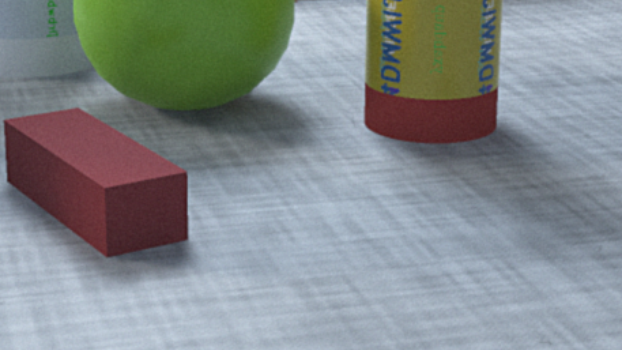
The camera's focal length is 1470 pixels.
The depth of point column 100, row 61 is 494 millimeters.
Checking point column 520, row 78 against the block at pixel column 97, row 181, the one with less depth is the block at pixel column 97, row 181.
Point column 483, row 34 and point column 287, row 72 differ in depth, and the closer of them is point column 483, row 34.
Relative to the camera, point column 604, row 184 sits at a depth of 446 millimeters.
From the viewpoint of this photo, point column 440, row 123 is 479 millimeters away.
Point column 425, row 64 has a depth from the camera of 473 millimeters.
